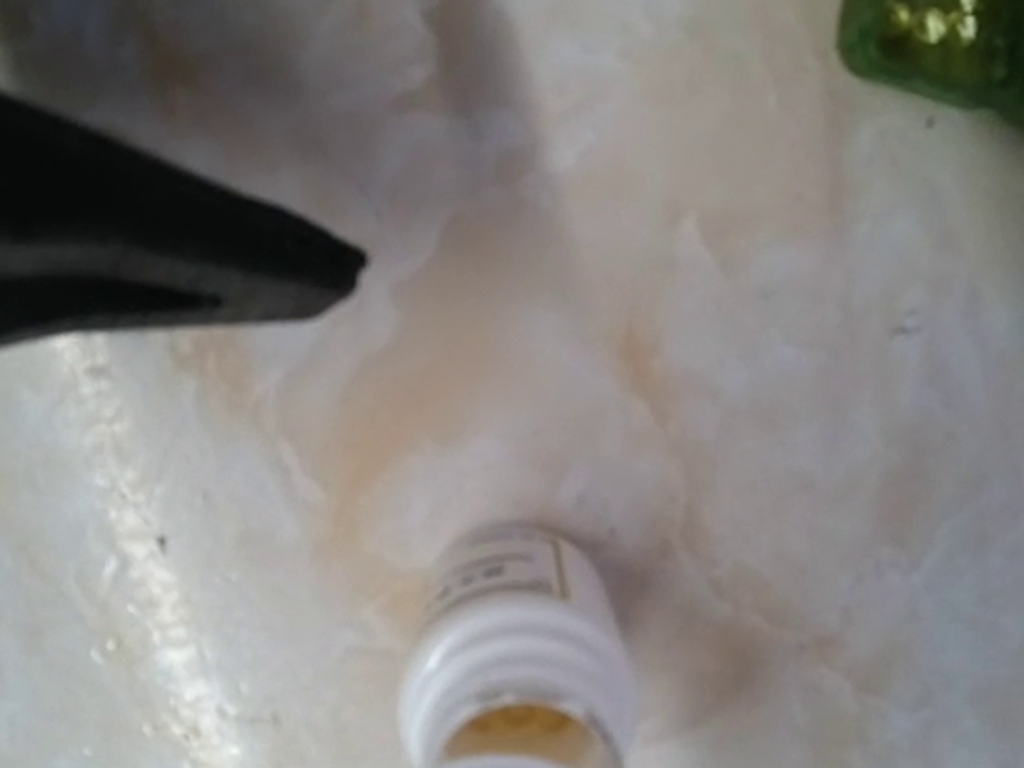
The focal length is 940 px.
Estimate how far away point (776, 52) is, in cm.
15.2
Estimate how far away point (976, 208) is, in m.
0.15
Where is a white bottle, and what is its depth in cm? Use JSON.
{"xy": [519, 691], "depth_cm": 11.1}
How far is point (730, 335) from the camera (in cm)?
15.8
